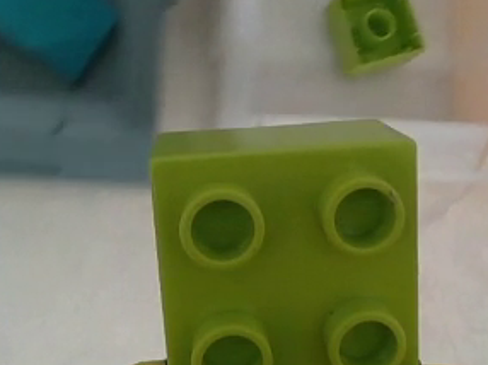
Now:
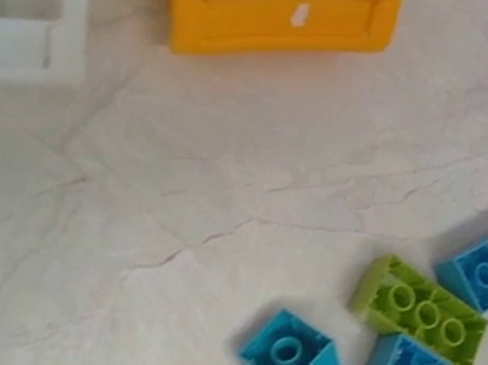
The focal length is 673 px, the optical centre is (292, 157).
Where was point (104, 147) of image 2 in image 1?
[427, 264]
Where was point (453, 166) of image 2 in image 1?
out of view
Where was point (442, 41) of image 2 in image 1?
out of view
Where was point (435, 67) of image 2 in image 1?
out of view
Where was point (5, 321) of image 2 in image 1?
out of view
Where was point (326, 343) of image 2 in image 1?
out of view
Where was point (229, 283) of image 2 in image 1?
out of view
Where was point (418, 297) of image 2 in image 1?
out of view
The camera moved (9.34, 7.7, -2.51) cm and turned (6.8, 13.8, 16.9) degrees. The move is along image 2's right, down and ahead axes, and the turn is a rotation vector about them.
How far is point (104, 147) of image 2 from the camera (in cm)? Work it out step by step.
In image 1: (427, 264)
Lens distortion: small
Without the rotation = (427, 264) rotated by (-6.8, -13.8, -16.9) degrees = (303, 323)
Parallax in x = 303 - 104 = 199 px
Pixels from centre = 303 - 292 = 11 px
Depth = (focal length · move right - pixels from centre · move ahead) / parallax = (673 · 9.34 - 11 · (-2.51)) / 199 = (6285.82 - (-27.61)) / 199 = 6313.43 / 199 = 31.7 cm
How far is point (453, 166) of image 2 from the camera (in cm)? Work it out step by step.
In image 1: out of view, so can't triangulate
Estimated depth ≈ 39.1 cm
